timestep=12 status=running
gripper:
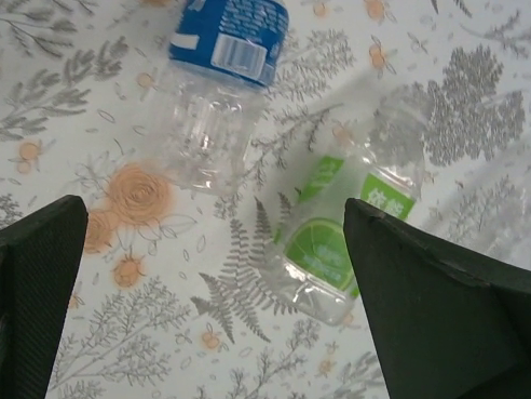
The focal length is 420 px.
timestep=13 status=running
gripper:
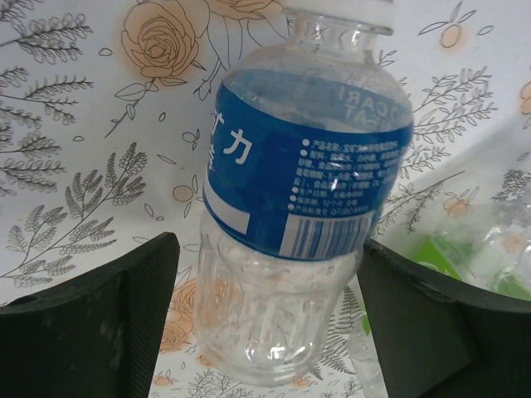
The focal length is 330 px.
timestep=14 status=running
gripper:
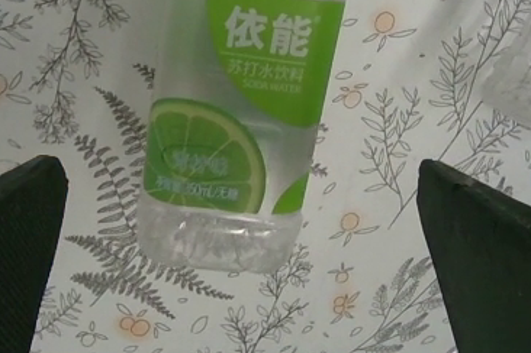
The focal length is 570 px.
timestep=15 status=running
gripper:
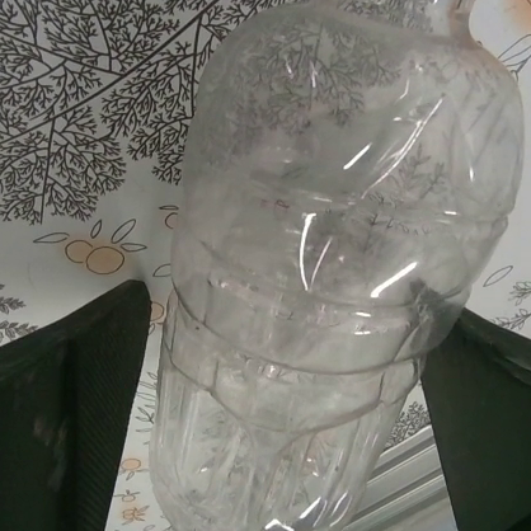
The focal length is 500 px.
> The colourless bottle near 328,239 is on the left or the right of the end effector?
right
